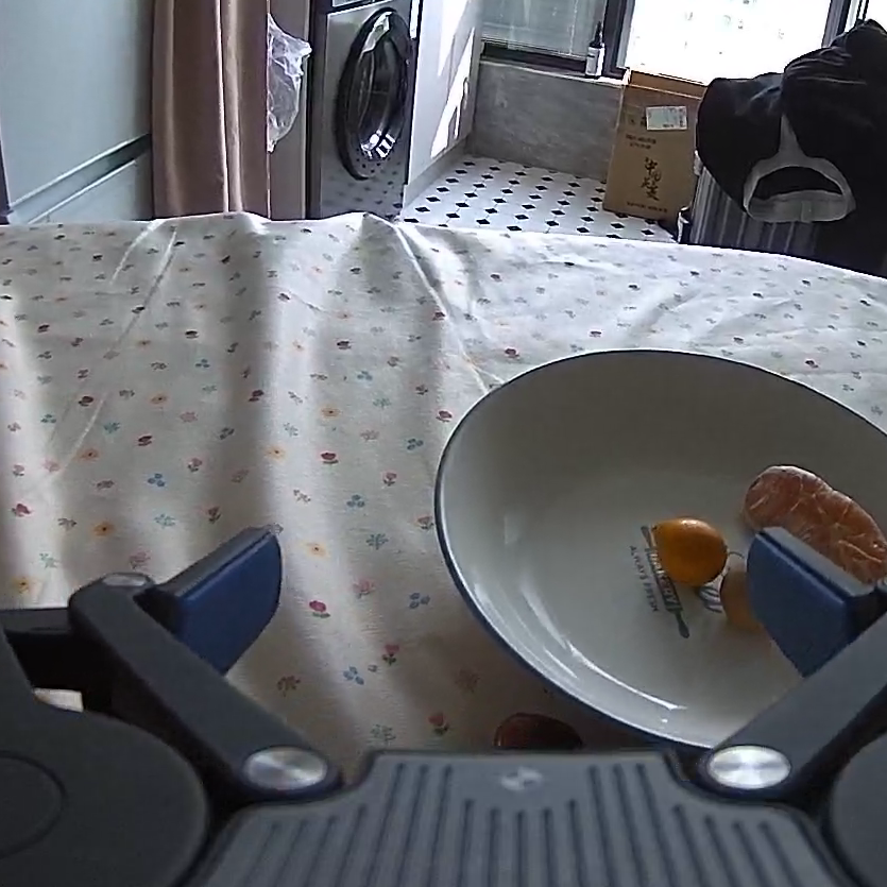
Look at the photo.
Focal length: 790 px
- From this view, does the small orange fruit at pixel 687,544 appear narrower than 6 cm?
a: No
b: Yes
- b: Yes
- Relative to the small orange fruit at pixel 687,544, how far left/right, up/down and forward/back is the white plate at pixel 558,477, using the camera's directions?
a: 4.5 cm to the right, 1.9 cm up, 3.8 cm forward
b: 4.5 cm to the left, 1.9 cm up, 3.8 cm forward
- b: 4.5 cm to the left, 1.9 cm up, 3.8 cm forward
